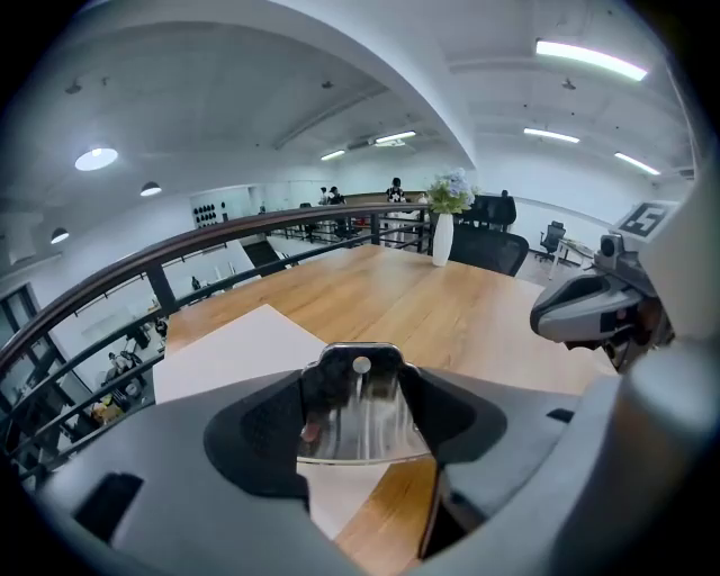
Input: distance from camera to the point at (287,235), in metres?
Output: 5.181 metres
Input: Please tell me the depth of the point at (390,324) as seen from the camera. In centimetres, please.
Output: 35.3 centimetres
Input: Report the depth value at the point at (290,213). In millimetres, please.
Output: 720 millimetres
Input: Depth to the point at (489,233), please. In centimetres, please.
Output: 74.8 centimetres
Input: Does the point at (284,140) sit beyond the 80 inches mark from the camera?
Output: Yes
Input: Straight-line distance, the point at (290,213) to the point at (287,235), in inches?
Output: 199.5 inches
